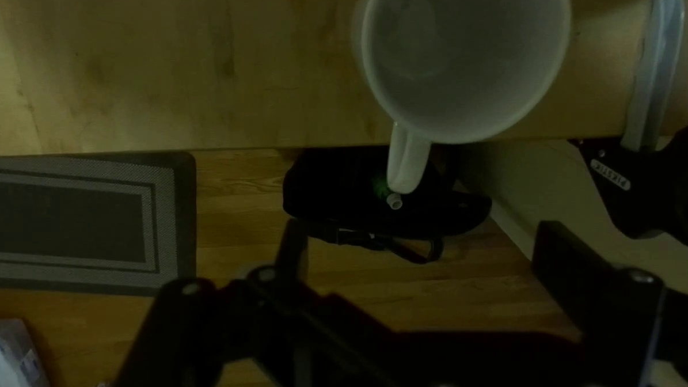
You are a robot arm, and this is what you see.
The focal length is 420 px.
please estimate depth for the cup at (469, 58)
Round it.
The cup at (469, 58) is at a depth of 9in.
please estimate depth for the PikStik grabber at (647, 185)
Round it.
The PikStik grabber at (647, 185) is at a depth of 10in.
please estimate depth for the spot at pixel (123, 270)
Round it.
The spot at pixel (123, 270) is at a depth of 49in.
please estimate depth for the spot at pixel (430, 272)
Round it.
The spot at pixel (430, 272) is at a depth of 53in.
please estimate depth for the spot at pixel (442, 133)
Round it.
The spot at pixel (442, 133) is at a depth of 7in.
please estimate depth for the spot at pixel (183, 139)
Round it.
The spot at pixel (183, 139) is at a depth of 11in.
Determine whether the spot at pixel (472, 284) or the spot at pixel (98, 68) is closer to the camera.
Comparing how far the spot at pixel (472, 284) and the spot at pixel (98, 68) are from the camera, the nearer is the spot at pixel (98, 68).
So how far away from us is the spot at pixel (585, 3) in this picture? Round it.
The spot at pixel (585, 3) is at a depth of 10in.
